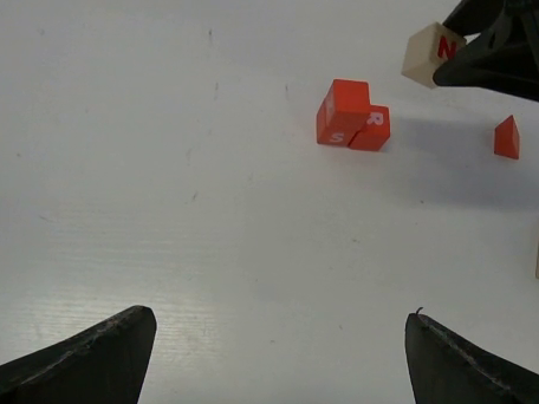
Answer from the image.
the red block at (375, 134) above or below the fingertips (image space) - Above.
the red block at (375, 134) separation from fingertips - 29.3 centimetres.
